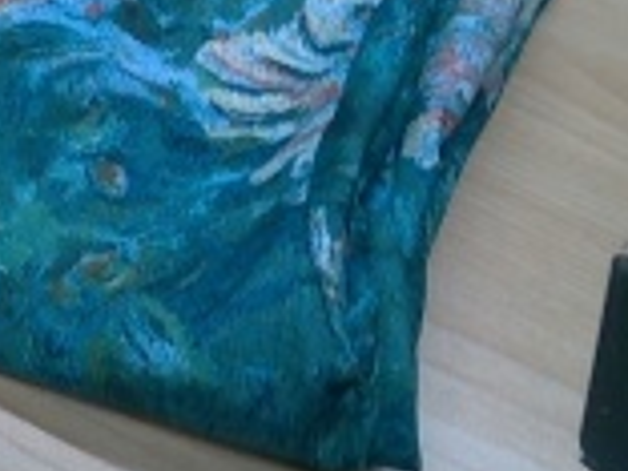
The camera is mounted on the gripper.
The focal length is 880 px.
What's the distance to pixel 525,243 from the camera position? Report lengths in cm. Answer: 23.2
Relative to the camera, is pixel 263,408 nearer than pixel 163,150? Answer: Yes.
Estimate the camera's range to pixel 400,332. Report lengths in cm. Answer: 17.8
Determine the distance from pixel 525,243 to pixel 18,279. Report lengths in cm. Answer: 12.4
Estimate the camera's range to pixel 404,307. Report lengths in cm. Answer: 18.3
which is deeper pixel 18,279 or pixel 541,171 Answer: pixel 541,171
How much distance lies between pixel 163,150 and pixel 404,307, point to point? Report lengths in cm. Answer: 6.6
